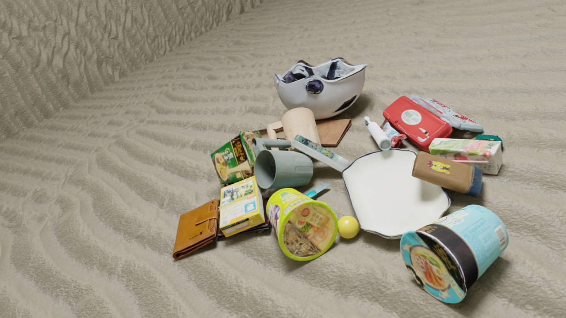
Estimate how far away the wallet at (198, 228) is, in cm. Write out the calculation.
Endpoints: (217, 198), (175, 259)
True size ≈ 16.0 cm
Apparent size = sqrt((217 - 175)^2 + (259 - 198)^2) = 74 px
Focal length ≈ 410 px
Depth = focal length * true size / apparent size = 410 * 16.0 / 74 = 88.6 cm
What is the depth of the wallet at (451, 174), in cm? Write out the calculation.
Endpoints: (413, 163), (482, 185)
True size ≈ 12.8 cm
Apparent size = sqrt((482 - 413)^2 + (185 - 163)^2) = 72 px
Depth = focal length * true size / apparent size = 410 * 12.8 / 72 = 72.9 cm
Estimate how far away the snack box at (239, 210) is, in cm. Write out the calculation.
Endpoints: (219, 214), (262, 198)
True size ≈ 9.7 cm
Apparent size = sqrt((262 - 219)^2 + (214 - 198)^2) = 46 px
Depth = focal length * true size / apparent size = 410 * 9.7 / 46 = 86.5 cm
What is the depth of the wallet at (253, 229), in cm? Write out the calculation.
Endpoints: (216, 237), (270, 225)
True size ≈ 11.8 cm
Apparent size = sqrt((270 - 216)^2 + (237 - 225)^2) = 55 px
Depth = focal length * true size / apparent size = 410 * 11.8 / 55 = 88.0 cm
